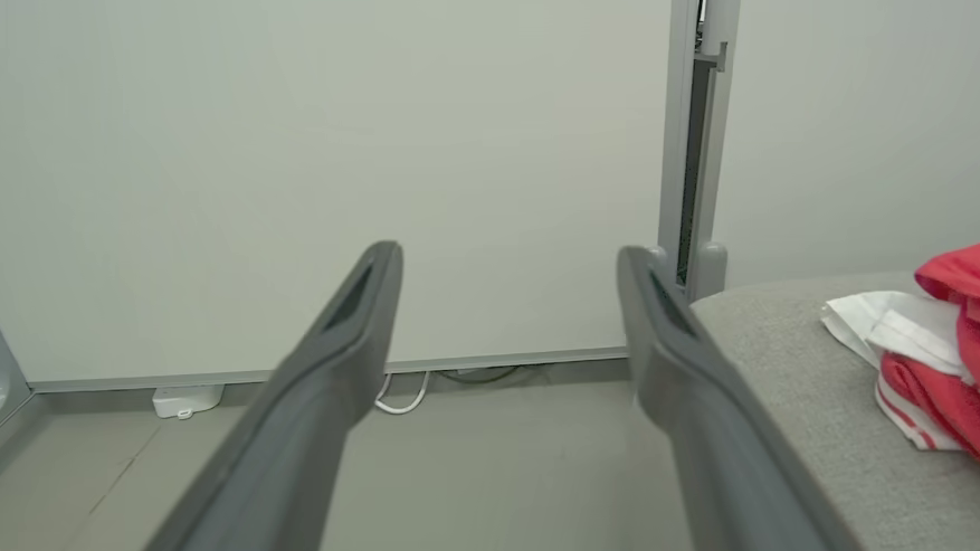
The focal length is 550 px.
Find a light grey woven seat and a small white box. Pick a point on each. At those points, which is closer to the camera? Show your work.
Light grey woven seat: pixel (921, 528), depth: about 23.2 cm
Small white box: pixel (187, 399), depth: about 83.1 cm
Depths: 23.2 < 83.1
Closer to the camera: light grey woven seat
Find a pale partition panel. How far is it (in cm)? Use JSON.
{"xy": [306, 113], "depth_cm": 64.2}
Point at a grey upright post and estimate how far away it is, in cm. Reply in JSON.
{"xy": [683, 59], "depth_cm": 63.0}
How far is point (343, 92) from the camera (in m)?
0.63
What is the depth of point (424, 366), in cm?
80.5
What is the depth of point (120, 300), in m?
0.74
